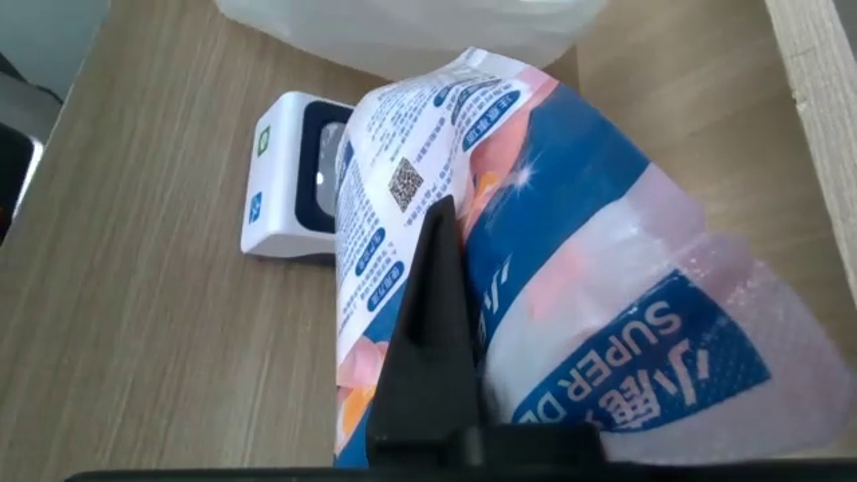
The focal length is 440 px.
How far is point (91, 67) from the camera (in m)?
0.230
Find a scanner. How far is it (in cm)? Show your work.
Position in the image: (289, 181)
Edge pixels: (285, 257), (307, 94)
Size in pixels = √((307 − 285)² + (257 − 94)²) = 164 px
Physical size ≈ 9.7 cm
Distance from the camera = focal length × physical size ÷ size in pixels = 440 × 9.7 ÷ 164 = 26.0 cm
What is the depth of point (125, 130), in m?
0.232
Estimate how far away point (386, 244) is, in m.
0.138
